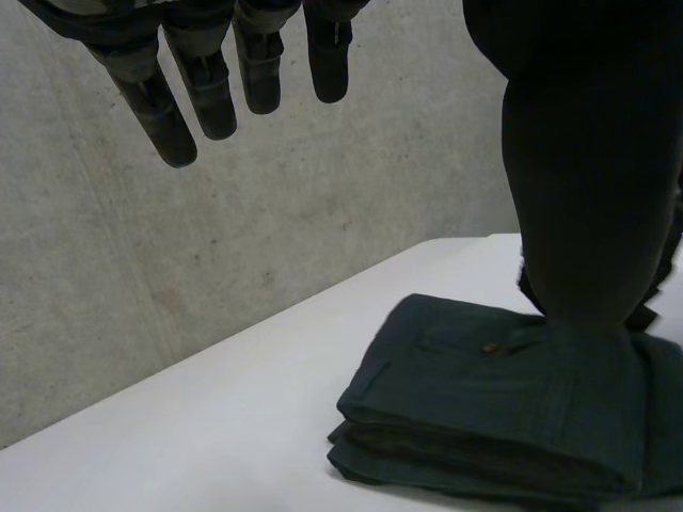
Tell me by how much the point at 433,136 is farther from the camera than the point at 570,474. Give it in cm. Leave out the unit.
81.4

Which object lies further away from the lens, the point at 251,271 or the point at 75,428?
point at 251,271

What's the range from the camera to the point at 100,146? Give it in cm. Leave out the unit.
61.8

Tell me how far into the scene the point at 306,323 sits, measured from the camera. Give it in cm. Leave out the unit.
69.5

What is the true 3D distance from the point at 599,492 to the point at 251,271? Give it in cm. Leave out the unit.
62.6

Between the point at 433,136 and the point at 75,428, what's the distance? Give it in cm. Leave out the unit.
94.1

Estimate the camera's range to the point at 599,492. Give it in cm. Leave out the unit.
23.7

